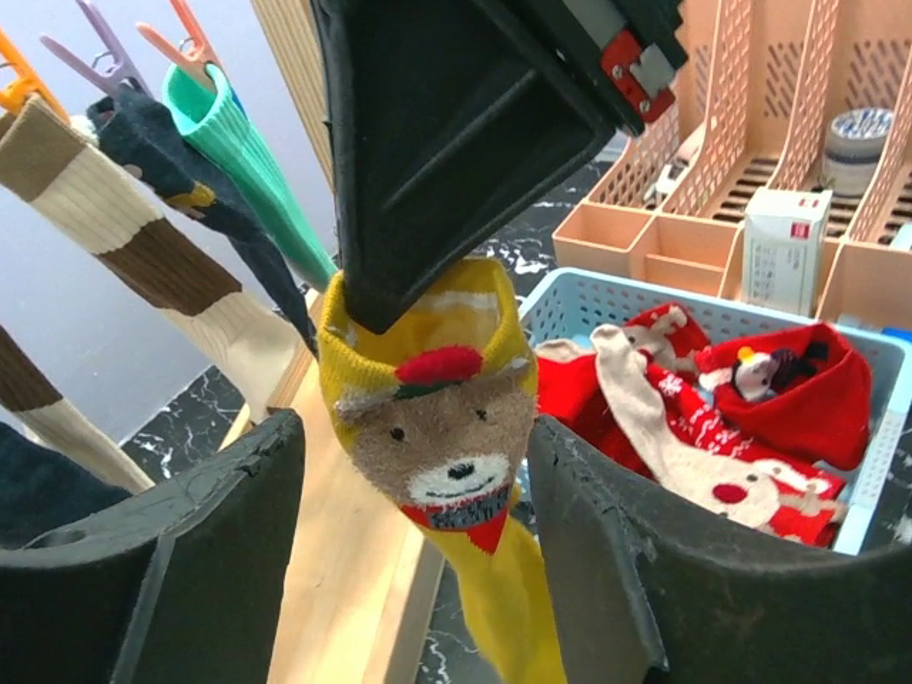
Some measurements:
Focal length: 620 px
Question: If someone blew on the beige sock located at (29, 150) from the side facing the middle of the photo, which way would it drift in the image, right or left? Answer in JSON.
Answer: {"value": "left"}

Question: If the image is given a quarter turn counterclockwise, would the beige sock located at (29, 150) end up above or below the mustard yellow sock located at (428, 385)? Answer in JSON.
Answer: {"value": "below"}

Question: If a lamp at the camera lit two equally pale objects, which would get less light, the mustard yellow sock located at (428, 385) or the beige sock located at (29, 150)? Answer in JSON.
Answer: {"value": "the beige sock"}

